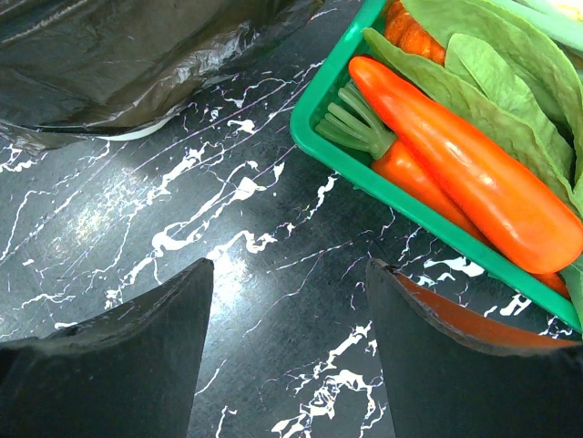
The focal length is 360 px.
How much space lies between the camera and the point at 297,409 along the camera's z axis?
287mm

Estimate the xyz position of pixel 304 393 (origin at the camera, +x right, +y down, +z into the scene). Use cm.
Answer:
(0.8, 13.7, 28.6)

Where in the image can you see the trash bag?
[118, 55]

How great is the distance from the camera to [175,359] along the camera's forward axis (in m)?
0.100

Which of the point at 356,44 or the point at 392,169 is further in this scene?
the point at 392,169

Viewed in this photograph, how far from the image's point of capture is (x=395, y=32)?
22.2 cm

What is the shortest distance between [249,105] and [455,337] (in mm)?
243

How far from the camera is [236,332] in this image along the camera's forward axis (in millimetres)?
283

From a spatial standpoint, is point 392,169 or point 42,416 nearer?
point 42,416

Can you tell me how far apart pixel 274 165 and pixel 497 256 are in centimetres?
16.6

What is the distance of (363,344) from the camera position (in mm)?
285

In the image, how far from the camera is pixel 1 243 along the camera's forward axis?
277 millimetres

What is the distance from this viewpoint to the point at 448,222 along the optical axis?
219mm

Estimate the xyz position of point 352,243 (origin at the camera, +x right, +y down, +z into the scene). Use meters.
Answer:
(0.046, 0.016, 0.281)

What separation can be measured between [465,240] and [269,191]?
0.468 ft

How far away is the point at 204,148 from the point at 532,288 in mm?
247

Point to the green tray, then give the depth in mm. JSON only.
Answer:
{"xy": [392, 196], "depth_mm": 218}

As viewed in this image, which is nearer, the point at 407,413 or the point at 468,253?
the point at 407,413

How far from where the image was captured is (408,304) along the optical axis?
9.6cm
